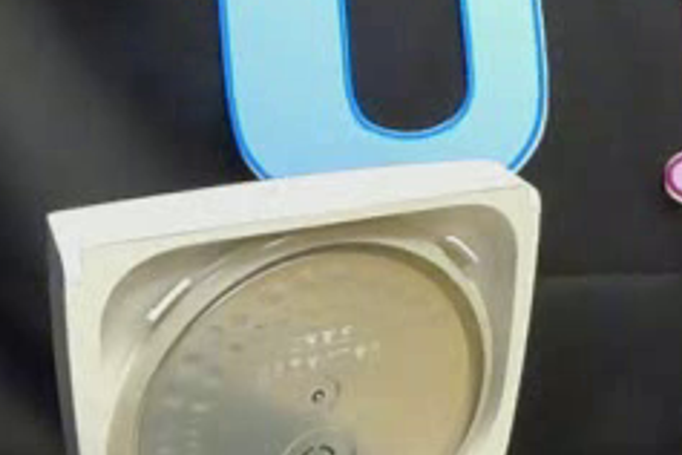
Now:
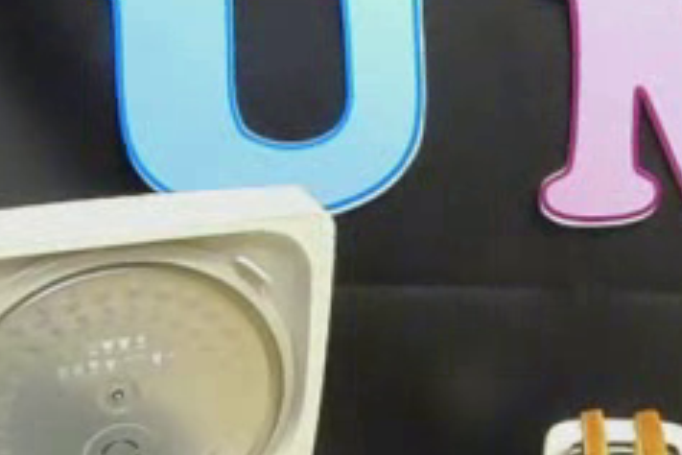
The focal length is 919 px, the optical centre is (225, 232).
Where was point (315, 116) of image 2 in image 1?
[436, 103]
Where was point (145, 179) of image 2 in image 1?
[260, 176]
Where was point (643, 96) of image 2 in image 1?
out of view
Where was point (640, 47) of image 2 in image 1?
out of view
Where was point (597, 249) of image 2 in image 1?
out of view
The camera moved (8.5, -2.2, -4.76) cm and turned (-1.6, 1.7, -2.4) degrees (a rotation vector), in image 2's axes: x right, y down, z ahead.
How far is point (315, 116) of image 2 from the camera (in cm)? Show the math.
Same point in image 1: (436, 103)
Lens distortion: too large to triangulate
Estimated depth ≈ 82.1 cm
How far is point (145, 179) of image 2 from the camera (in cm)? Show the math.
Same point in image 1: (260, 176)
Lens distortion: too large to triangulate
Estimated depth ≈ 84.9 cm
